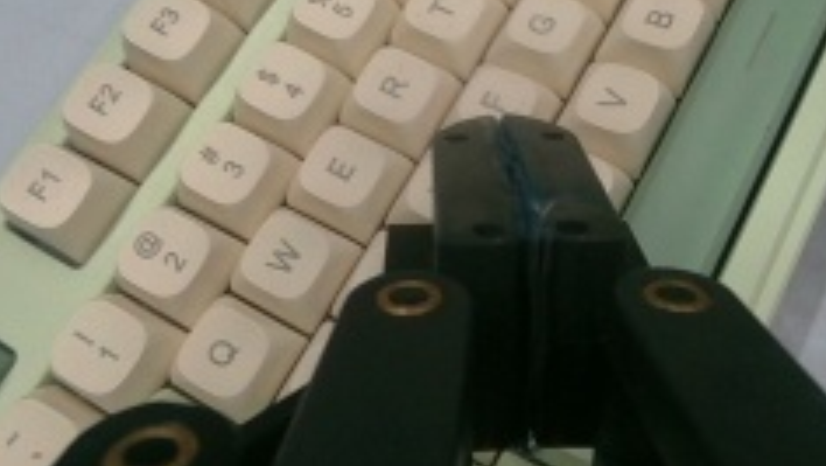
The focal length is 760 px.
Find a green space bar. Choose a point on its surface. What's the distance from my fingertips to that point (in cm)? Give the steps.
Where the fingertips would meet: pixel (492, 199), depth ≈ 10.8 cm
Green space bar: pixel (691, 194), depth ≈ 12.8 cm
Forward = object depth - fingertip depth = 12.8 - 10.8 = 2.0 cm
Right of the fingertips ≈ 3.4 cm
Down from the fingertips ≈ -0.2 cm
Total distance = sqrt(forward^2 + right^2 + down^2) = sqrt(2.0^2 + 3.4^2 + (-0.2)^2) = 3.9 cm
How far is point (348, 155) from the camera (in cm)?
13.7
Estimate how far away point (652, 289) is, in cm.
7.9
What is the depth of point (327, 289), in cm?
13.2
